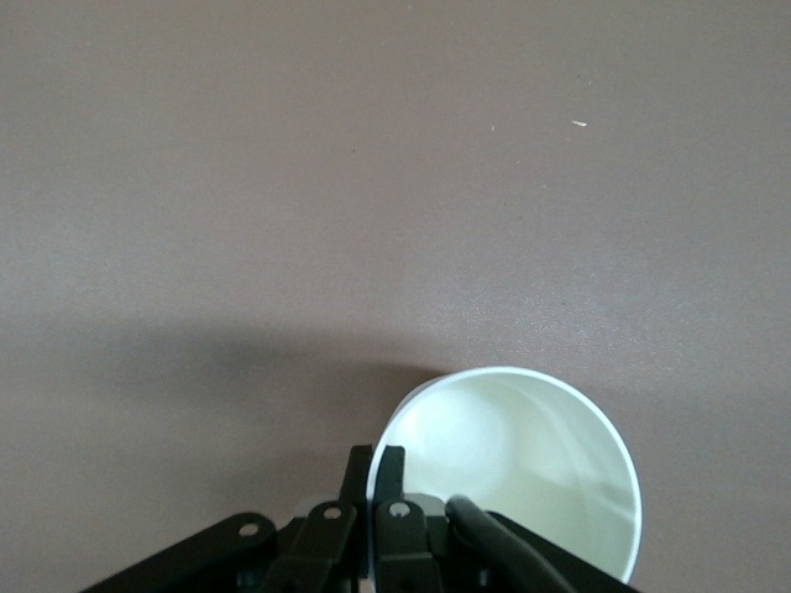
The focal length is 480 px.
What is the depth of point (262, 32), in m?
0.228
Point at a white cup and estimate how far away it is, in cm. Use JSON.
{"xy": [507, 437], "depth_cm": 19.5}
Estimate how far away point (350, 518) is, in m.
0.115
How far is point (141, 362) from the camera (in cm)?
21.6
